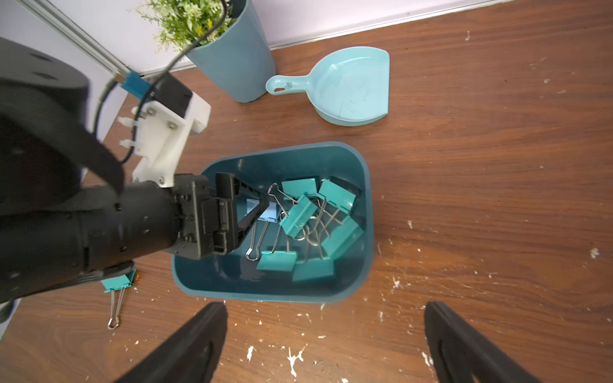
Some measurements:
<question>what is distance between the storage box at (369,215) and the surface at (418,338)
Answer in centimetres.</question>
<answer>13.1 centimetres</answer>
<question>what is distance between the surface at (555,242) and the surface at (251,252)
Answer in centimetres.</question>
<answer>35.2 centimetres</answer>
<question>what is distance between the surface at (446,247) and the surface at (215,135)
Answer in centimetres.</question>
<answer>43.1 centimetres</answer>
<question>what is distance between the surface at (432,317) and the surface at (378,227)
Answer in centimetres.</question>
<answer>19.2 centimetres</answer>
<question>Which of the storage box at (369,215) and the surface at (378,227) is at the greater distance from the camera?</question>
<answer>The surface at (378,227) is farther.</answer>
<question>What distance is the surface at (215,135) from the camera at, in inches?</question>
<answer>Roughly 17.1 inches from the viewpoint.</answer>
